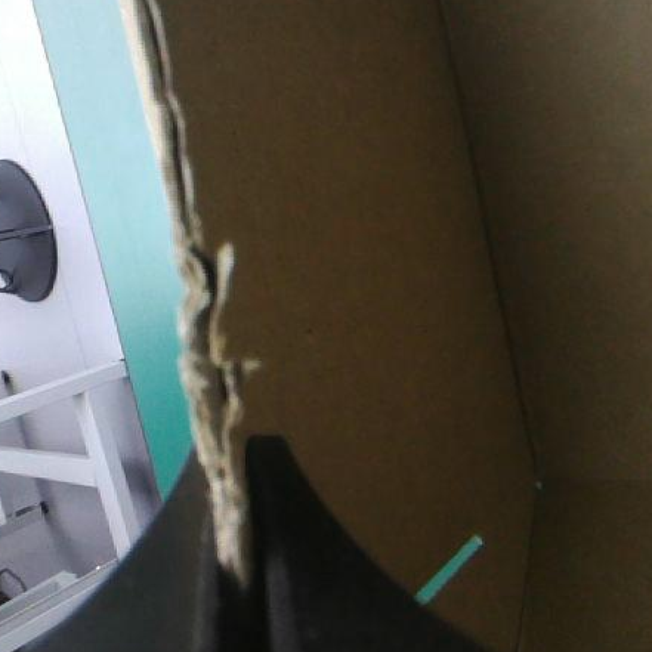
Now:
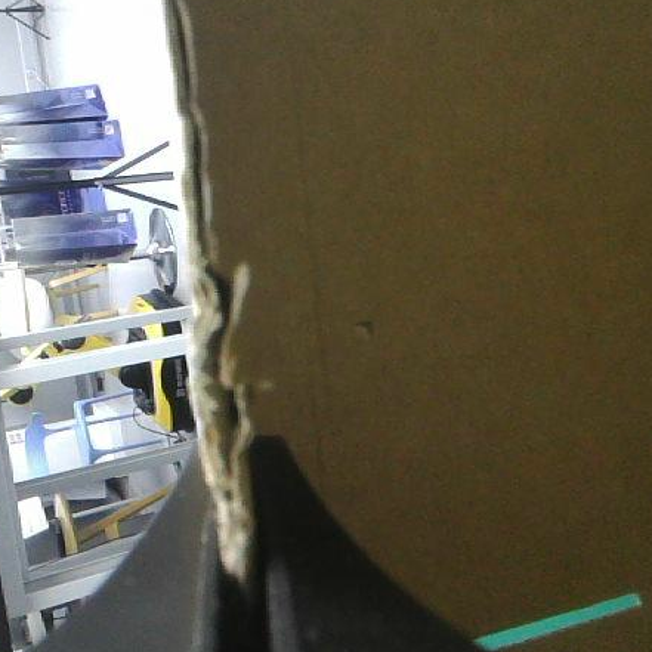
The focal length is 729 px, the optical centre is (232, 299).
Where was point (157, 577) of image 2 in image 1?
on the gripper
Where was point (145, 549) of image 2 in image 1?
on the gripper
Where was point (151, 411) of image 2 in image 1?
out of view
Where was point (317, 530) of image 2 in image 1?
on the gripper
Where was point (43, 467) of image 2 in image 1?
out of view
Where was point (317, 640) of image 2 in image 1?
on the gripper
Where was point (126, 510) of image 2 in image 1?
out of view
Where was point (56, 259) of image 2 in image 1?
out of view
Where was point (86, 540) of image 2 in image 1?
out of view
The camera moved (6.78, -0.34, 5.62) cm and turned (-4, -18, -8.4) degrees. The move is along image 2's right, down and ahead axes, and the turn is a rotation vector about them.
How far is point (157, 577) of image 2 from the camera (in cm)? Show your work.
In image 1: it moves with the camera, so can't triangulate
Estimated depth ≈ 7.7 cm
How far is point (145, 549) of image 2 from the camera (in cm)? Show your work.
In image 1: it moves with the camera, so can't triangulate
Estimated depth ≈ 8.4 cm
